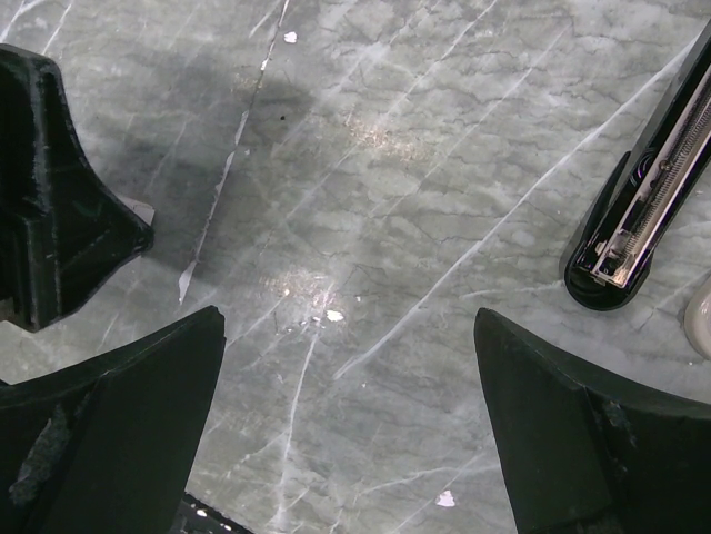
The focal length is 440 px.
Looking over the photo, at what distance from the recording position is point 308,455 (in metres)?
0.231

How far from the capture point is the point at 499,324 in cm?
12.5

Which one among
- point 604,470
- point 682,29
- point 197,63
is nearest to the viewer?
point 604,470

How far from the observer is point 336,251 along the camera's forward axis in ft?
0.726

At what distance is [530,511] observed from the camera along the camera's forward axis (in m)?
0.100

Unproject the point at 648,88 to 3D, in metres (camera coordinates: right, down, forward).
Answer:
(0.122, -0.076, 0.186)

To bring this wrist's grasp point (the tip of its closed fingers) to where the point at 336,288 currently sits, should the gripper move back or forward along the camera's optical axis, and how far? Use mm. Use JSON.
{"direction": "forward", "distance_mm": 73}

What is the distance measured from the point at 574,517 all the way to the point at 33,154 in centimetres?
18.1

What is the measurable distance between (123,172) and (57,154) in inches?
3.80

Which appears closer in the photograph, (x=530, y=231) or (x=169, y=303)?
(x=530, y=231)

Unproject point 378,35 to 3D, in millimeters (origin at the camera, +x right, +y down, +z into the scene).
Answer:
(7, -111, 210)

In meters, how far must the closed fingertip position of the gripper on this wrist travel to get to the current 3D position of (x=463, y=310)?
0.080

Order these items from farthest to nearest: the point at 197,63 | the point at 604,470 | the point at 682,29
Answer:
the point at 197,63
the point at 682,29
the point at 604,470

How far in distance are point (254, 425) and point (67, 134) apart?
165mm

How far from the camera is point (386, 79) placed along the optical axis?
21.1 cm

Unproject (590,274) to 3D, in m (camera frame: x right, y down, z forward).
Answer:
(0.089, 0.004, 0.171)

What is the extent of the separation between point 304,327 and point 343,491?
88mm

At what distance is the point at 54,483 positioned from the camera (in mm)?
70

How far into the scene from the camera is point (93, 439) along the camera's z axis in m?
0.079

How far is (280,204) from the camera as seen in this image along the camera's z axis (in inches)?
8.93

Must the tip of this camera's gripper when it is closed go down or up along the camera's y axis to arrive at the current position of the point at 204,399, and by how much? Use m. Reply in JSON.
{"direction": "down", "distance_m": 0.022}

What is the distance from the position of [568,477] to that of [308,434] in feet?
0.563

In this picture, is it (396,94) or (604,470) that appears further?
(396,94)

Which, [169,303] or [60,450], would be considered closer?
[60,450]

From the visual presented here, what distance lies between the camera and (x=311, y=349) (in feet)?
0.746

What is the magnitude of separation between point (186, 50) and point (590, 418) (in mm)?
252

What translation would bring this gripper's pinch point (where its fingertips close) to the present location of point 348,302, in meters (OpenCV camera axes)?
(-0.002, 0.000, 0.072)
